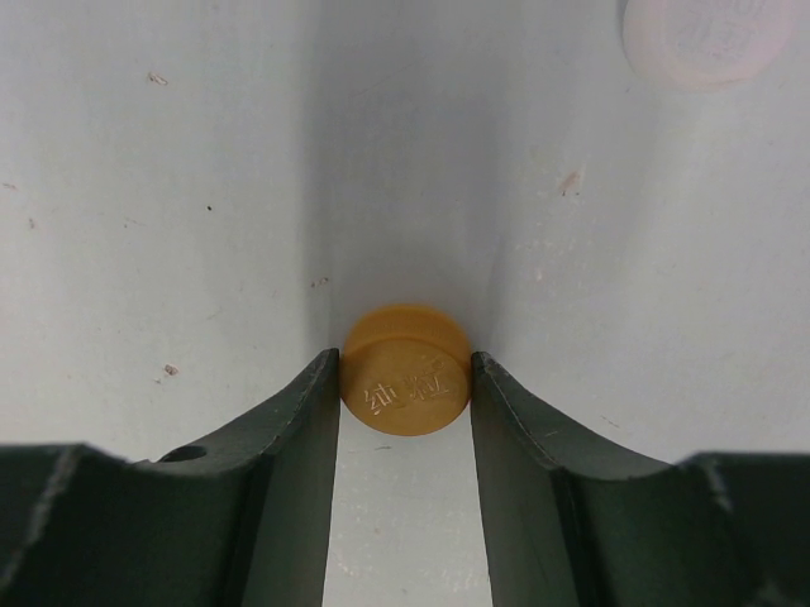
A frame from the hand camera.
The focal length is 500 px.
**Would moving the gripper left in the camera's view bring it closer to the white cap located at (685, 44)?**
no

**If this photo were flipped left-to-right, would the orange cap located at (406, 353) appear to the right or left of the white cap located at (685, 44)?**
right

